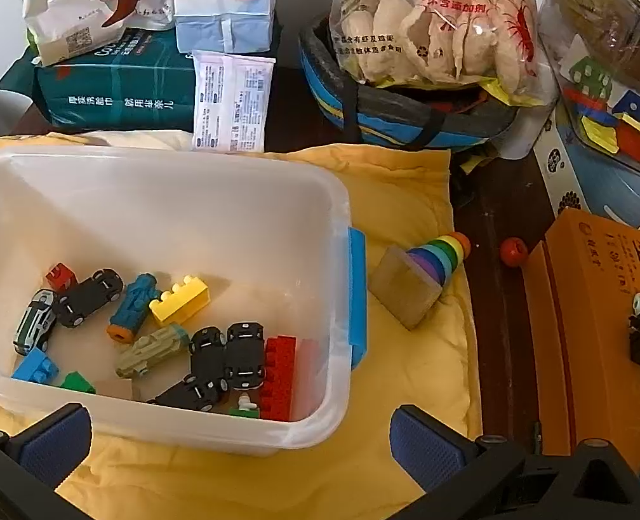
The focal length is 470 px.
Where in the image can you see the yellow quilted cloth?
(x=399, y=202)
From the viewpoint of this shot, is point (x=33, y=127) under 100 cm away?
yep
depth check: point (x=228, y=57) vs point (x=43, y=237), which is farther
point (x=228, y=57)
